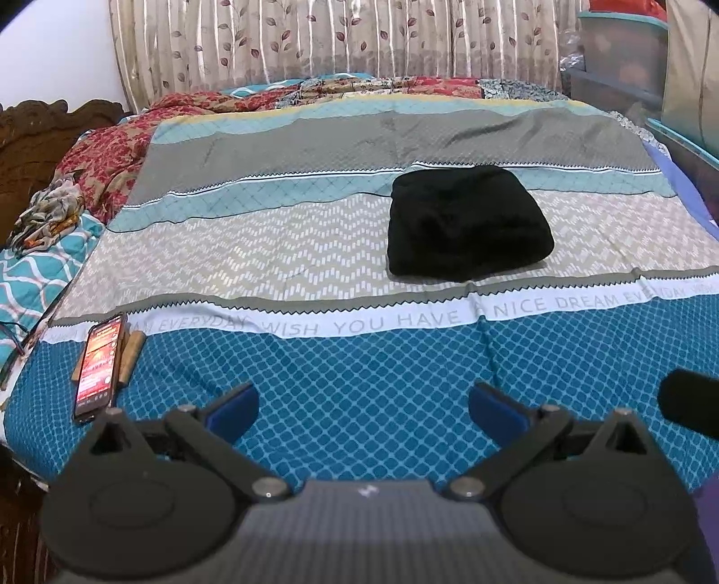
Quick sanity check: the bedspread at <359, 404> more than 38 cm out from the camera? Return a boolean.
false

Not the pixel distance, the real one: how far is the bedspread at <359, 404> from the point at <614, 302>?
29.9 cm

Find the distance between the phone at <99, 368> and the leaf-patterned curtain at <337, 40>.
127.0 cm

